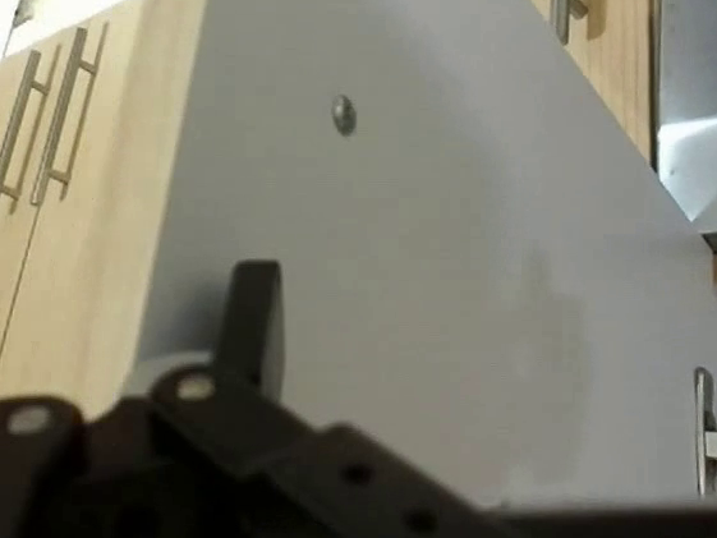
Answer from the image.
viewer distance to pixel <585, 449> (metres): 0.280
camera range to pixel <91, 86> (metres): 1.003
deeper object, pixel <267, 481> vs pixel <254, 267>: pixel <254, 267>
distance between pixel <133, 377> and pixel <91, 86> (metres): 0.928
